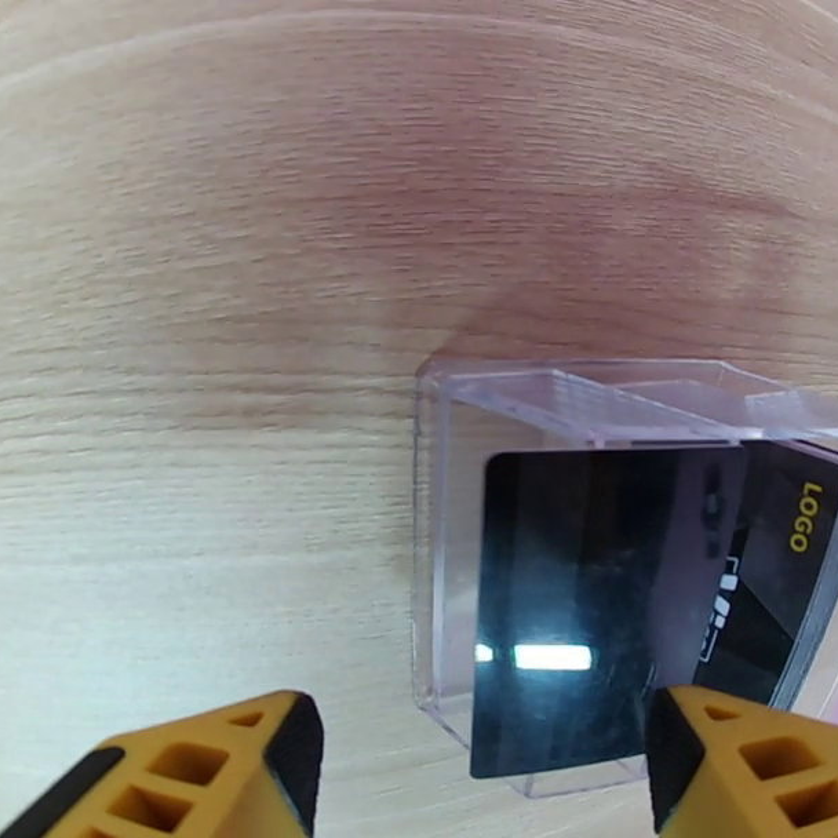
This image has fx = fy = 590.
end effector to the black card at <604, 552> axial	2.8 centimeters
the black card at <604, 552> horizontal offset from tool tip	right by 2.2 centimeters
